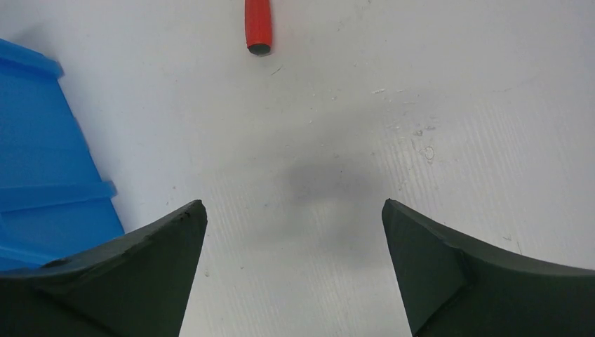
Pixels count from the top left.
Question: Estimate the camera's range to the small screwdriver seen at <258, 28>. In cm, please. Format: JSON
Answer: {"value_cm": 24.9}

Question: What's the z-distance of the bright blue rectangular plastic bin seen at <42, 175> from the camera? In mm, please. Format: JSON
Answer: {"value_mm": 240}

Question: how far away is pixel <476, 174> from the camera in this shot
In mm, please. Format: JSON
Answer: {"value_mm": 237}

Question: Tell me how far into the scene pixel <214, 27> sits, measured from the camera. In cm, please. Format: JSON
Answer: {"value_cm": 27.7}

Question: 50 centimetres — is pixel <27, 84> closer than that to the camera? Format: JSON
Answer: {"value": true}

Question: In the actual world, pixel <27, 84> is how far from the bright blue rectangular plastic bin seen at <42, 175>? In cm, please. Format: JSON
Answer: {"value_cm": 9.3}

